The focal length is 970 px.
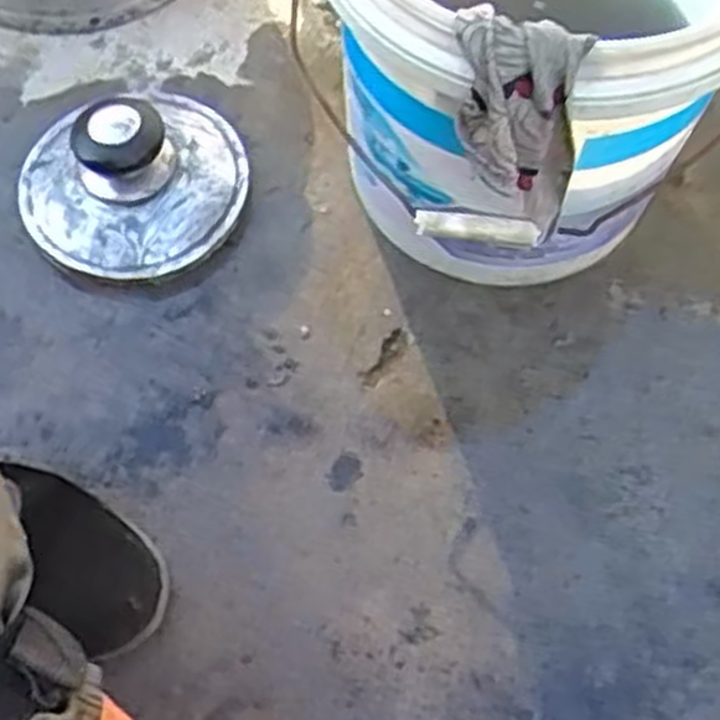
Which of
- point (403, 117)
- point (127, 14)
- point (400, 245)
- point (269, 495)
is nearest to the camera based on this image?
point (403, 117)

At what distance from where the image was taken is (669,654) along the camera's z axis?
47.7cm

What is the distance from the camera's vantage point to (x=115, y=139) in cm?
52.6

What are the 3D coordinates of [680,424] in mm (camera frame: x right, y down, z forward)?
(173, 35, 529)

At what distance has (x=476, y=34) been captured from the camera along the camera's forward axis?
1.241 ft

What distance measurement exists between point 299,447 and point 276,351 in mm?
60

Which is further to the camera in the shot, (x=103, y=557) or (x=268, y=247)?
(x=268, y=247)

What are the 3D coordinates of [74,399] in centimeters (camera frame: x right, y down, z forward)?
(-15.7, 2.2, 52.6)

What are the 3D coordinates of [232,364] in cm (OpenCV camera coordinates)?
(-7.2, 0.3, 53.9)

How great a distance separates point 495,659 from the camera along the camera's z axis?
1.553 ft

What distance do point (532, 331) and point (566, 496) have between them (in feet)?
0.314

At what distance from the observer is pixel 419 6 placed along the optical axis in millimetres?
389

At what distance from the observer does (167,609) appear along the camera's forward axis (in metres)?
0.474

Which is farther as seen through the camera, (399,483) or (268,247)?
(268,247)

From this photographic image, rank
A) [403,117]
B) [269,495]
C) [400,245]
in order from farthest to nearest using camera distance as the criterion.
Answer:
[400,245] → [269,495] → [403,117]

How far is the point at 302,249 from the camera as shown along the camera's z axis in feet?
1.889

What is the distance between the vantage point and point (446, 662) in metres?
0.472

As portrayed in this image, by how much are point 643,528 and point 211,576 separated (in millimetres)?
222

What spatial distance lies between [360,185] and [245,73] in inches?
5.23

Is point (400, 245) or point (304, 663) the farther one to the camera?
point (400, 245)

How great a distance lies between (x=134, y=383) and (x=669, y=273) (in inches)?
12.32

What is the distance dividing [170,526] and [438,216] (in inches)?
8.30

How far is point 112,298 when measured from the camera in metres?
0.558
